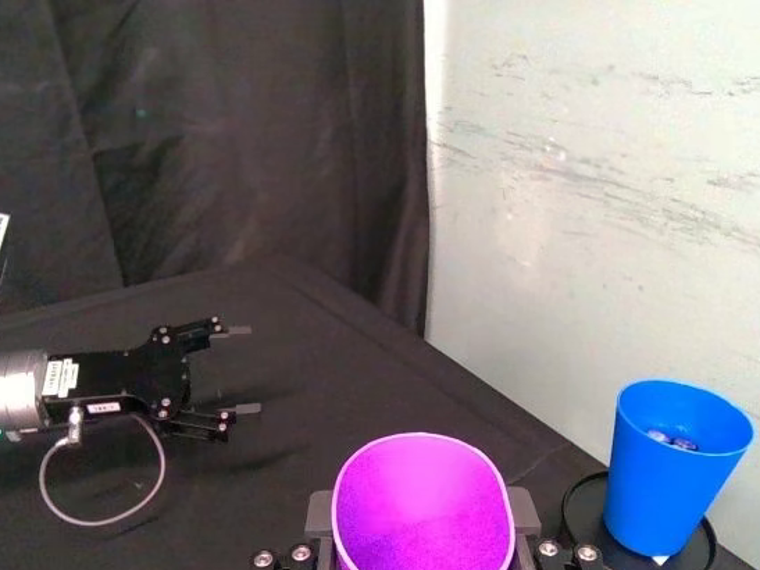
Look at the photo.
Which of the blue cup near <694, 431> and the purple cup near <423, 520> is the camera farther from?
blue cup
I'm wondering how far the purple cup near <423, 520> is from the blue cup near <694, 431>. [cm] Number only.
20.6
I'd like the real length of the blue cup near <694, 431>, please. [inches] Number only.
3.7
